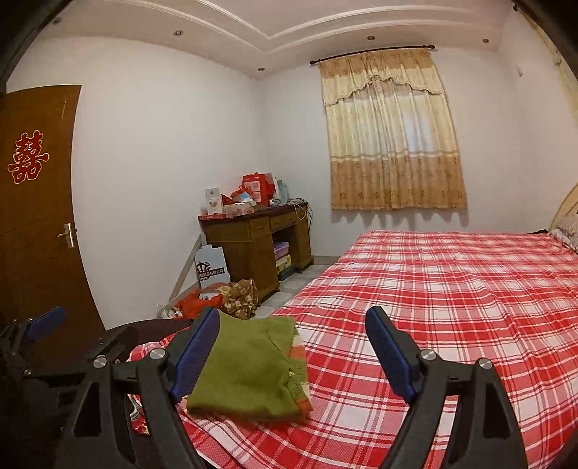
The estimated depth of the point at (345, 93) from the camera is 2.05 meters.
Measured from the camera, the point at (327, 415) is 0.27 meters away.
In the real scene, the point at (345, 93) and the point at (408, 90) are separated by 0.74 meters, point to point.
